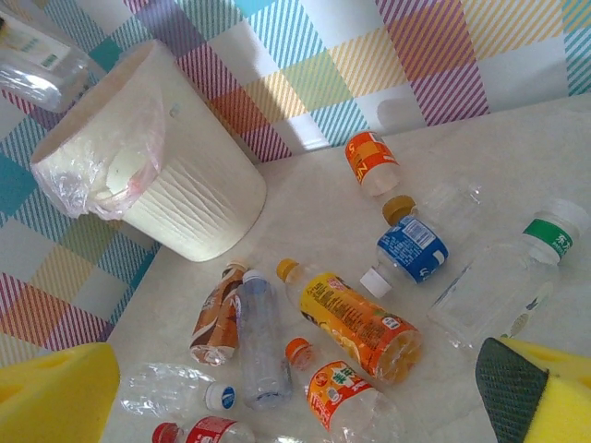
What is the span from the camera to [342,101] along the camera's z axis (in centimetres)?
57.4

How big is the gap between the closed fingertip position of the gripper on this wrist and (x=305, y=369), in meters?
0.326

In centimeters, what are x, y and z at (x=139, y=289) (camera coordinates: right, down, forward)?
(-31.0, 13.7, 74.1)

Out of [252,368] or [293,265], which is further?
[293,265]

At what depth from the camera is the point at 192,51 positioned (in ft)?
1.939

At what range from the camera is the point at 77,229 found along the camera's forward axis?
0.732 m

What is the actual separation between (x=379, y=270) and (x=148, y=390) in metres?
0.394

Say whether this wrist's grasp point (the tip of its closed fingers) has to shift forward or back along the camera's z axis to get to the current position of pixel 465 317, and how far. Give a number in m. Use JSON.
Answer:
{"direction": "forward", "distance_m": 0.209}

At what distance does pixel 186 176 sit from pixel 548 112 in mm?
486

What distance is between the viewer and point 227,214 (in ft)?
1.997

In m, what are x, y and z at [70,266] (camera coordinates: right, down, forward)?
(-0.440, 0.087, 0.719)

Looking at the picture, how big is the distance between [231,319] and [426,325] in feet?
0.803

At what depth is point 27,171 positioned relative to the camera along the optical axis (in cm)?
67.1

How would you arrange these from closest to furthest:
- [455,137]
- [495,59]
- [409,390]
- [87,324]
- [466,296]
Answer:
[466,296] → [409,390] → [495,59] → [455,137] → [87,324]

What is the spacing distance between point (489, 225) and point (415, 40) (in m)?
0.250

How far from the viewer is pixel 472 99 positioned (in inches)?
19.47

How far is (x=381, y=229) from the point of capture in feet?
1.577

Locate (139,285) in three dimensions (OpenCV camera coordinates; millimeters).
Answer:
(-315, 131, 752)

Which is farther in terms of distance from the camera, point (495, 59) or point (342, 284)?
point (495, 59)

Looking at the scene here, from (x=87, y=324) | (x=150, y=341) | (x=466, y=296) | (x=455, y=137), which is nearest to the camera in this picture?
(x=466, y=296)

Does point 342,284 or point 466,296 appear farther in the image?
point 342,284

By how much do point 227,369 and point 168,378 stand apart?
0.111 meters

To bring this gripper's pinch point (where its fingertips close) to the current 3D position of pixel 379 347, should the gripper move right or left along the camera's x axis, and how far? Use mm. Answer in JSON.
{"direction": "right", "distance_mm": 77}

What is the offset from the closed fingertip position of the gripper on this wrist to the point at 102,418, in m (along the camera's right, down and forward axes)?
(-0.047, 0.012, -0.006)

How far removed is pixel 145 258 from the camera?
0.844 meters

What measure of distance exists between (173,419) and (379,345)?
1.076 feet

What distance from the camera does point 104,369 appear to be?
0.287 feet
